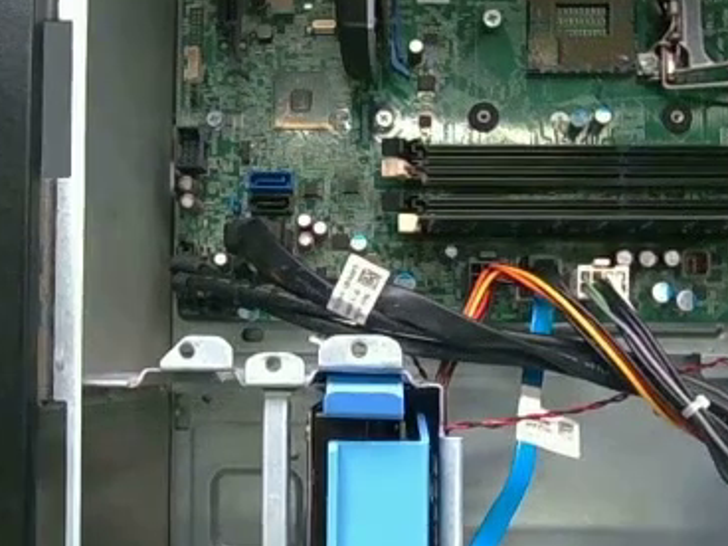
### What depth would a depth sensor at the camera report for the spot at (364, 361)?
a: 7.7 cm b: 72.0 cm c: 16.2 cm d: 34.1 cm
c

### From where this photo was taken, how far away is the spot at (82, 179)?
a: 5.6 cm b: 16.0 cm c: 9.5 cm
b

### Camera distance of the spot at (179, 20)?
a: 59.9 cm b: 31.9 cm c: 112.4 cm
b

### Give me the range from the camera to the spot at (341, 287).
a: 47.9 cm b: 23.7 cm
b

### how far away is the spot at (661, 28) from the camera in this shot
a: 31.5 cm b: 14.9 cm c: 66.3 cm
a

